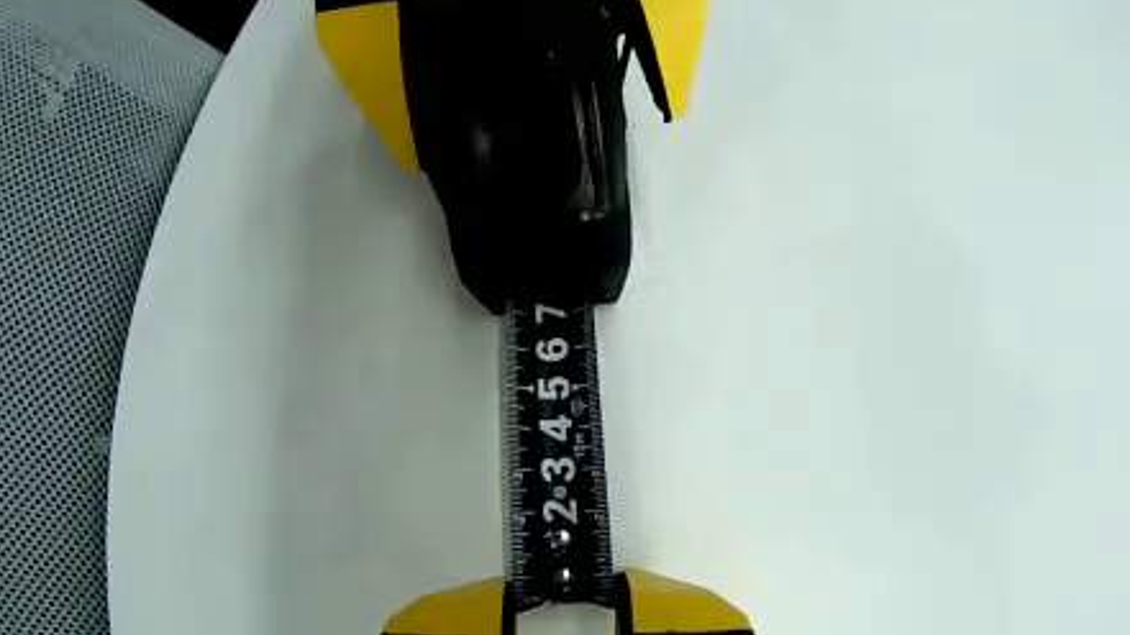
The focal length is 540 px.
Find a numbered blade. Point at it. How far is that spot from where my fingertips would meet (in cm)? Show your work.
Where the fingertips would meet: pixel (590, 571), depth: about 12.5 cm
Numbered blade: pixel (559, 562), depth: about 11.3 cm
Ahead = object depth - fingertip depth = 11.3 - 12.5 = -1.2 cm
Right of the fingertips: about -0.7 cm
Down from the fingertips: about -0.8 cm
Distance = sqrt(ahead^2 + right^2 + down^2) = sqrt((-1.2)^2 + (-0.7)^2 + (-0.8)^2) = 1.6 cm
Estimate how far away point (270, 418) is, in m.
0.15
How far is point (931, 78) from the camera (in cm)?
17.3
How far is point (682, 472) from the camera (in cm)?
13.3
